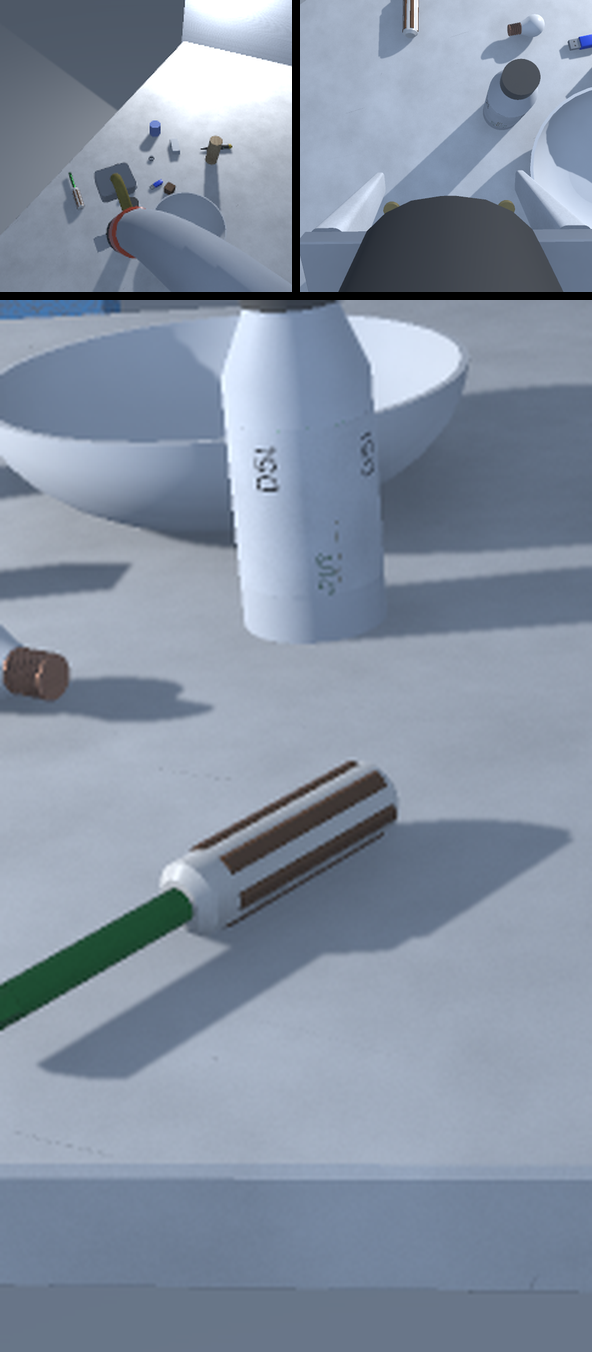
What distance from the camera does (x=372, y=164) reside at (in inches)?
12.71

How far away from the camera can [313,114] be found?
336mm

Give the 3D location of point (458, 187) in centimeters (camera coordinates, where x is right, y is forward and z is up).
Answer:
(1.4, 31.3, -4.8)

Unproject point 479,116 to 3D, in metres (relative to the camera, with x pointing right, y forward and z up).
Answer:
(0.041, 0.322, 0.036)

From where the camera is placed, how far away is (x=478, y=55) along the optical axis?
33.1 centimetres

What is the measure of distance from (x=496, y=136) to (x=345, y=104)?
191 millimetres

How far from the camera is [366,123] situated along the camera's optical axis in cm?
33.0

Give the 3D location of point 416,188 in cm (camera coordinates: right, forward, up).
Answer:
(-3.6, 31.6, -5.1)

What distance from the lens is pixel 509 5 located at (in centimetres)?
33.7

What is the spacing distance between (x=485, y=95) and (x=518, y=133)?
0.201 ft

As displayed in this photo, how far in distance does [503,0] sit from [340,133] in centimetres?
26.6

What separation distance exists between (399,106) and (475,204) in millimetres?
276

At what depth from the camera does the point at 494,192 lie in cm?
30.9

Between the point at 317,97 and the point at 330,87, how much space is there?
0.02m

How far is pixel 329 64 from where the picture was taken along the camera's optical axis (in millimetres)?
343

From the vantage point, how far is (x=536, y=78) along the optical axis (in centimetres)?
20.9

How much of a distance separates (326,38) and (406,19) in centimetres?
11.2

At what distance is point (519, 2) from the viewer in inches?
13.25
